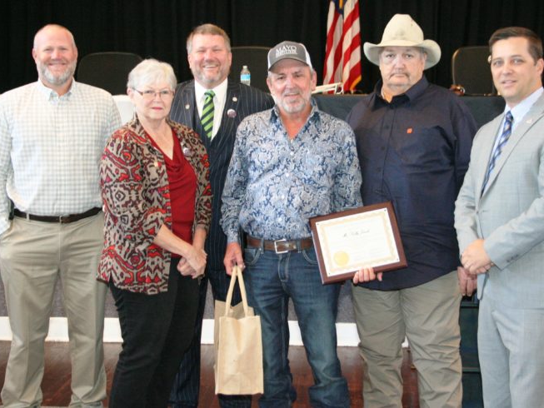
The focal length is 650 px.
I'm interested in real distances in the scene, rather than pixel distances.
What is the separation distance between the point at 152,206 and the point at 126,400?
0.75 meters

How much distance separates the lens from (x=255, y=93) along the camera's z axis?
9.95 feet

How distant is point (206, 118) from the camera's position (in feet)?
9.61

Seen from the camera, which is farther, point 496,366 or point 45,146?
point 45,146

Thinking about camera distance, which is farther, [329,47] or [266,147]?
[329,47]

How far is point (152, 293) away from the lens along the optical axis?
7.95 ft

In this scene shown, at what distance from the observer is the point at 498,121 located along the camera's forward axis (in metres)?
2.43

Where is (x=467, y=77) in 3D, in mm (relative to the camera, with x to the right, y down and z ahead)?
(1686, -1094, 5627)

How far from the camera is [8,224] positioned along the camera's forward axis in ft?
9.67

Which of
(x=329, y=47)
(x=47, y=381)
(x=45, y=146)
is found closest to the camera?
(x=45, y=146)

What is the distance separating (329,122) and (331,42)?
4.20 m

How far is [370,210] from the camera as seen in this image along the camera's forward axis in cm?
254

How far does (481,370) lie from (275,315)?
32.5 inches

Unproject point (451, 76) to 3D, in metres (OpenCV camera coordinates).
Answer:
(2.06, -1.47, 7.52)

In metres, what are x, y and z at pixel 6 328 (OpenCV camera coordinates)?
(-1.76, 0.82, 4.33)

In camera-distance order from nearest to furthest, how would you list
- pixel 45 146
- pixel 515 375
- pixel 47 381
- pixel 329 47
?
pixel 515 375 < pixel 45 146 < pixel 47 381 < pixel 329 47

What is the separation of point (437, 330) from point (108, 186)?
55.8 inches

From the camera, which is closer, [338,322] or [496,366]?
[496,366]

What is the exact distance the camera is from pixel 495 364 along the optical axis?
2402 mm

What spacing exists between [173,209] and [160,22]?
5.68m

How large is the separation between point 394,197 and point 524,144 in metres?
0.59

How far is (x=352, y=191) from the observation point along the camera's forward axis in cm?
263

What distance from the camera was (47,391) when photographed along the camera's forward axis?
3.51 meters
